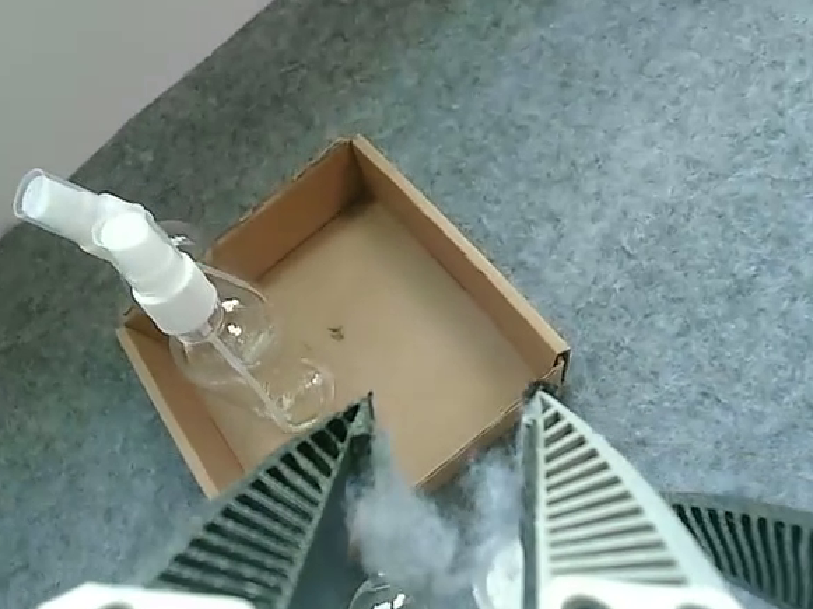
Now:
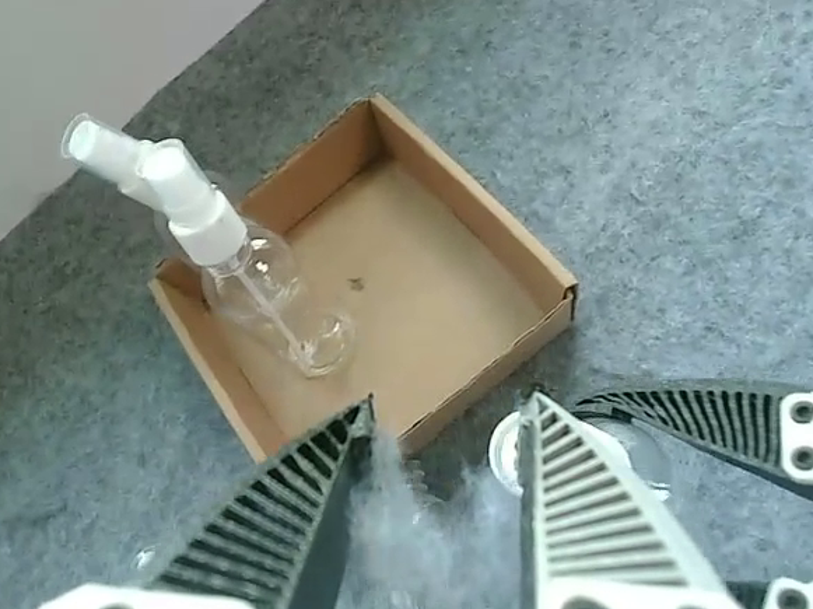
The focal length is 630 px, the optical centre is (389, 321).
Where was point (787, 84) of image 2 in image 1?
[781, 135]
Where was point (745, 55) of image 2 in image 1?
[738, 103]
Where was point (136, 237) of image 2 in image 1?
[103, 275]
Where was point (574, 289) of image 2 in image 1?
[565, 355]
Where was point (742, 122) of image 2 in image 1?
[736, 173]
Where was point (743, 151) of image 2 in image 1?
[738, 205]
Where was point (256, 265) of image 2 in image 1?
[228, 328]
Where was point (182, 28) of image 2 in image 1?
[156, 53]
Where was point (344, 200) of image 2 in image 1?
[325, 242]
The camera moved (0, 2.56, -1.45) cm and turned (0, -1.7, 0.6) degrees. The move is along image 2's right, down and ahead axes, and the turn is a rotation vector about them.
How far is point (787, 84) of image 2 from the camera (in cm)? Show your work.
In image 1: (781, 135)
Lens distortion: small
Without the rotation = (781, 135) rotated by (0, 1.7, -0.6) degrees = (805, 127)
Shift in y = 127 - 84 = 43 px
Pixels from centre = 127 - 321 = -194 px
Depth = (focal length * move down - pixels from centre * move ahead) / shift = (630 * 2.56 - (-194) * (-1.45)) / 43 = (1612.8 - 281.3) / 43 = 1331.5 / 43 = 31.0 cm
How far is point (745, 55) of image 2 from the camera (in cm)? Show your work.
In image 1: (738, 103)
Lens distortion: small
Without the rotation = (738, 103) rotated by (0, 1.7, -0.6) degrees = (760, 95)
Shift in y = 95 - 55 = 40 px
Pixels from centre = 95 - 321 = -226 px
Depth = (focal length * move down - pixels from centre * move ahead) / shift = (630 * 2.56 - (-226) * (-1.45)) / 40 = (1612.8 - 327.7) / 40 = 1285.1 / 40 = 32.1 cm
